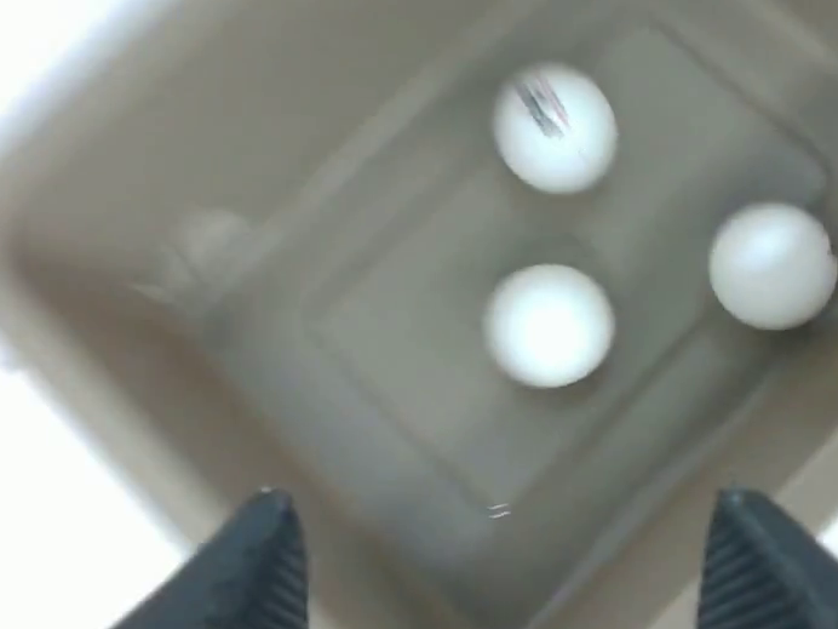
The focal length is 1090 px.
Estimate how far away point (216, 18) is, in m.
0.289
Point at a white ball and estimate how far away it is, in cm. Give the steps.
Position in the image: (773, 258)
Edges: (710, 266), (837, 266)
Span in pixels = 837 - 710 = 127 px
Real span ~ 3.8 cm
Depth = focal length * real span / span in pixels = 1090 * 3.8 / 127 = 32.6 cm
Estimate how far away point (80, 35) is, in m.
0.413
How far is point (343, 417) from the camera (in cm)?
35.9
